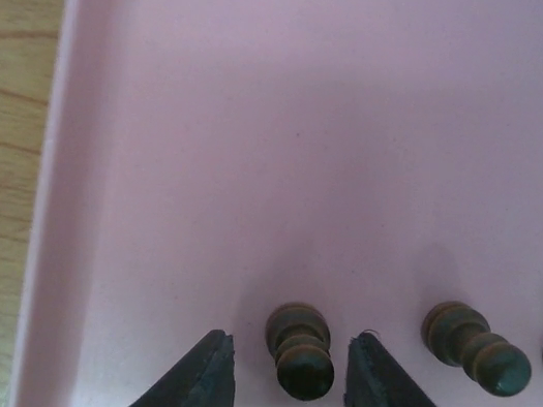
What's the camera's distance to point (397,157)?
10.2 centimeters
Not the pixel distance, the real one: how far is point (398,123) from point (284,236)?
4.0 centimeters
what depth is point (398,123) at
10.1 centimeters
How far does point (415,194) lie from the point of view of this shot?
10.2 centimeters
From the camera, how far is point (460,199)?
10.2 centimeters
the camera and point (406,231) more than 14 centimeters apart? Write 1 for yes and 0 for no.
0
distance camera point (516,331)
10.4 centimeters
Distance from point (460,199) to point (397,157)?
2.0 centimeters
